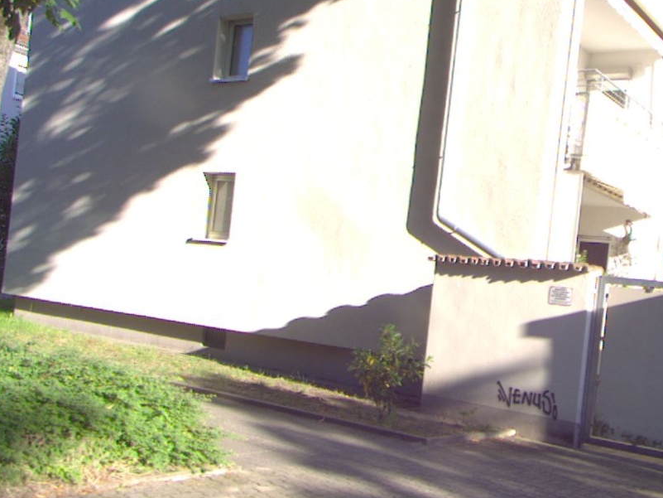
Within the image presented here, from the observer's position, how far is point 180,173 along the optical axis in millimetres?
15953

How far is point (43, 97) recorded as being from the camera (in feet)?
62.9

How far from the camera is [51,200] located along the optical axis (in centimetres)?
1862

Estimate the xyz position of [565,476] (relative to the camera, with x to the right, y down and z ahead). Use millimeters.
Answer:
(2100, 1983, 7056)

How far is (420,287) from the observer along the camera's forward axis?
12054 mm

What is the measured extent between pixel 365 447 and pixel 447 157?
5.22 m

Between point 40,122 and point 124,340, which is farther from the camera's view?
point 40,122

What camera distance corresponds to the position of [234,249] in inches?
583

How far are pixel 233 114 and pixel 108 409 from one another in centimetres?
997

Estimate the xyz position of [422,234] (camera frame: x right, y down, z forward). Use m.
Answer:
(1.36, -0.22, 12.16)

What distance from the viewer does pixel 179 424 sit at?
6.08m

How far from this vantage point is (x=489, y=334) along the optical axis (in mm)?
9666

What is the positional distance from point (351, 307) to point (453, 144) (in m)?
2.91

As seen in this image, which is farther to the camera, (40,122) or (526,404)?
(40,122)

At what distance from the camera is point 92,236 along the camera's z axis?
17.6 meters

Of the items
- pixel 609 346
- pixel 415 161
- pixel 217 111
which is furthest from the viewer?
pixel 217 111

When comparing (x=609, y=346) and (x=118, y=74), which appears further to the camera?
(x=118, y=74)

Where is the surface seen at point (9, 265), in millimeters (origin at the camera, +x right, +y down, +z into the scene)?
(-6657, 422, 19403)

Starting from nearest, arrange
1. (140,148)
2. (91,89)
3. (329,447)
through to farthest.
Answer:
1. (329,447)
2. (140,148)
3. (91,89)

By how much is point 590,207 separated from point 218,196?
22.1 ft

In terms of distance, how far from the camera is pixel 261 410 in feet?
31.1

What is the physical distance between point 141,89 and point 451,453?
11.4 m

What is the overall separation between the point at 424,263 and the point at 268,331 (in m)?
3.28
